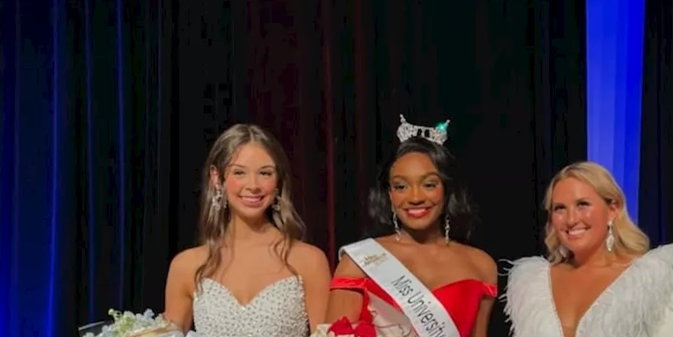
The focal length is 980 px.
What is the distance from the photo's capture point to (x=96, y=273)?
3.65 meters

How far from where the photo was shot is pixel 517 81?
3.46 metres

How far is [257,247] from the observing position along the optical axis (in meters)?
2.73

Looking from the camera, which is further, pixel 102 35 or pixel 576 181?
pixel 102 35

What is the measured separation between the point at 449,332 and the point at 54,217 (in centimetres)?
180

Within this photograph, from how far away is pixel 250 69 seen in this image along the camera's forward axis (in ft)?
11.8

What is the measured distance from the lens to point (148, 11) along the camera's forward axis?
12.0 ft

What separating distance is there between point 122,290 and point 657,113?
2.04 m

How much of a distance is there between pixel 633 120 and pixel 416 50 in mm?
873

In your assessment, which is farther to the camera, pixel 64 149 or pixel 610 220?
pixel 64 149

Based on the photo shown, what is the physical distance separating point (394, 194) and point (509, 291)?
43cm

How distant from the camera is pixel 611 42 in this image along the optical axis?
3.65 m

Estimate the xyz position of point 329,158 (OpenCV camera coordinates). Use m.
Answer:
(-0.03, -0.03, 3.51)

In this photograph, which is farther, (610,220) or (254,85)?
(254,85)

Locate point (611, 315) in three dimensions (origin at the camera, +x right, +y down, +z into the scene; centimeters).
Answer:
(65, 35, 228)

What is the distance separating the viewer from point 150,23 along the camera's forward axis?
3.66m

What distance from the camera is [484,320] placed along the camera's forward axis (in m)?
2.70

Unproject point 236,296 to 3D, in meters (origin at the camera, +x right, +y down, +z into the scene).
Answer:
(-0.27, 0.34, 2.64)

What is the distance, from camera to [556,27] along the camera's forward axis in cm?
347

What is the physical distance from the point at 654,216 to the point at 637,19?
29.7 inches

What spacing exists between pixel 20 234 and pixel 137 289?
0.53 meters
